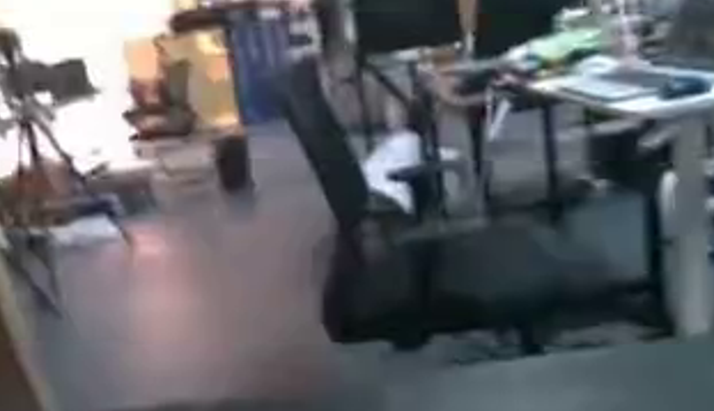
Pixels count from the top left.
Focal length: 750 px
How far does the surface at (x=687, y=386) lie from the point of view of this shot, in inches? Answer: 22.3 inches
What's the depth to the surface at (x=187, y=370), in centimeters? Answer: 278.3 centimeters
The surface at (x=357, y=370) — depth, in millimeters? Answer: 2584 millimeters
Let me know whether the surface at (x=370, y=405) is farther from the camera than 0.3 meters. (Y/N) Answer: Y
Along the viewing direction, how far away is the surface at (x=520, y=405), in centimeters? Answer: 58.3 centimeters
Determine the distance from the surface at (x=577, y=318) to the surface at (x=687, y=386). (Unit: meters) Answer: 1.207 meters
